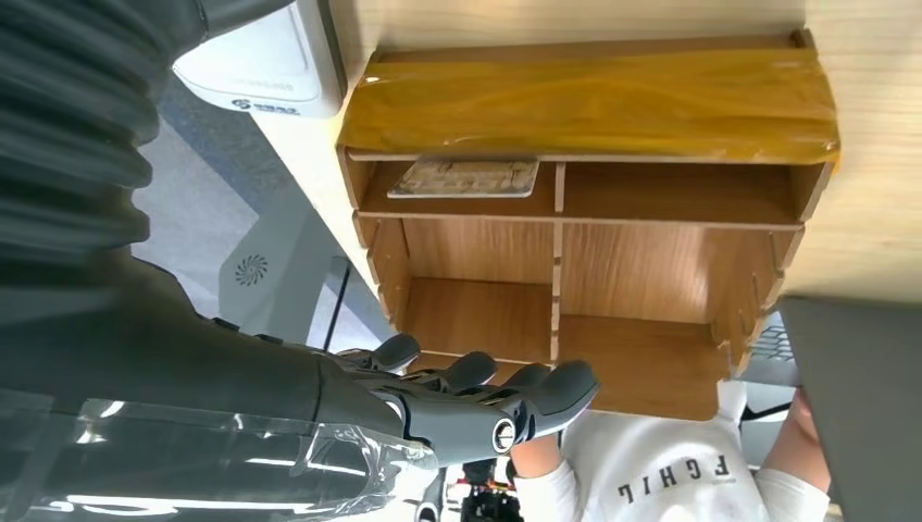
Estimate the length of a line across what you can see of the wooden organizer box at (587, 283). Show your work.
Physical size ≈ 19.7 cm
Edges: (373, 274), (777, 292)
Apparent size = sqrt((777 - 373)^2 + (292 - 274)^2) = 404 px
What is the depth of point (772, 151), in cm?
17.2
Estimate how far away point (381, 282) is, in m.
0.259
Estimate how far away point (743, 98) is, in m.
0.182
